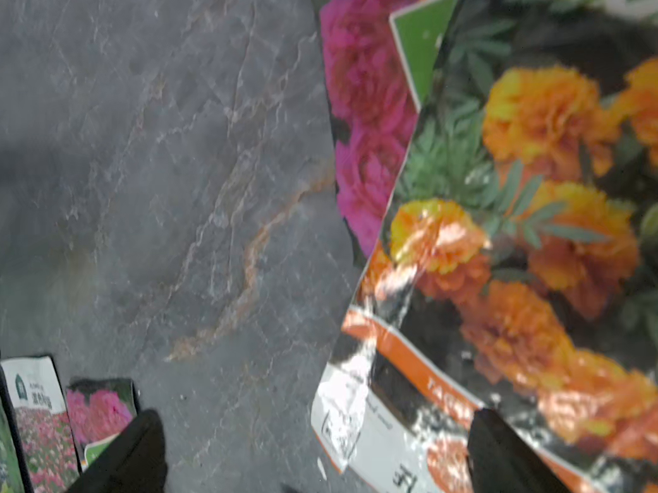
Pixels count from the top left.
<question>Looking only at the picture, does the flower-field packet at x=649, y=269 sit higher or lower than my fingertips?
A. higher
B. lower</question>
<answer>A</answer>
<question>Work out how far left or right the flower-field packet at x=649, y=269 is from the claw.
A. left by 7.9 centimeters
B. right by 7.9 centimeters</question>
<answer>B</answer>
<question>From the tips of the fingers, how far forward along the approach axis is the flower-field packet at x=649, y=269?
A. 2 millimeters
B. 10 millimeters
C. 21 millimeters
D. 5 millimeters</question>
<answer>C</answer>
